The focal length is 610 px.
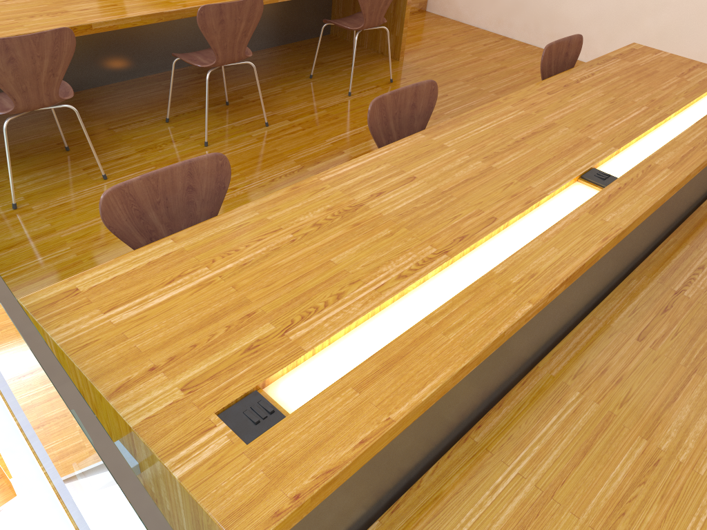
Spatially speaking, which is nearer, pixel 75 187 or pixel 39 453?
pixel 39 453

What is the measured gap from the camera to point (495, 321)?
4.46ft

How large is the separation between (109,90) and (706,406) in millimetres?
3436

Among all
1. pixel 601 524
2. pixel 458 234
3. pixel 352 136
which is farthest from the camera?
pixel 352 136

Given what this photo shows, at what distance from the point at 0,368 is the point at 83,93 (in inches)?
99.2

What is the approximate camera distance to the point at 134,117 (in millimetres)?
3387

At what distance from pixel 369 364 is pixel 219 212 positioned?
5.47ft

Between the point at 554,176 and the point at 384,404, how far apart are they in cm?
112

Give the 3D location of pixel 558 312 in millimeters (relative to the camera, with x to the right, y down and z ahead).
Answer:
(559, 129, 1667)

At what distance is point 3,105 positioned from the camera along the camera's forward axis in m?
2.54

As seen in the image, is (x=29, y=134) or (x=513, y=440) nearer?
(x=513, y=440)

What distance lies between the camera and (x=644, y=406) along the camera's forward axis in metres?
1.61

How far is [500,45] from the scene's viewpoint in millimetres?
5024

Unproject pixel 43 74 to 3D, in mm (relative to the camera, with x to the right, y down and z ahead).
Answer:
(-1231, -759, 2435)

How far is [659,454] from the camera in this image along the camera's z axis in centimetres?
149

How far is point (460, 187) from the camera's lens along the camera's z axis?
1.83 metres

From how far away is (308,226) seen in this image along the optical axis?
1.60 m

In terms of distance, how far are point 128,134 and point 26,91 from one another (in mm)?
797

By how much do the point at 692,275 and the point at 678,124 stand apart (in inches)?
26.9

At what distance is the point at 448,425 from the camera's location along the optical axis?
4.61 feet

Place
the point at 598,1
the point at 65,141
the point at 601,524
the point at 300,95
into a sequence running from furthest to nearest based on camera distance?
the point at 598,1, the point at 300,95, the point at 65,141, the point at 601,524

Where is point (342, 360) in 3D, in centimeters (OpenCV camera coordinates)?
(-2, 20, 126)
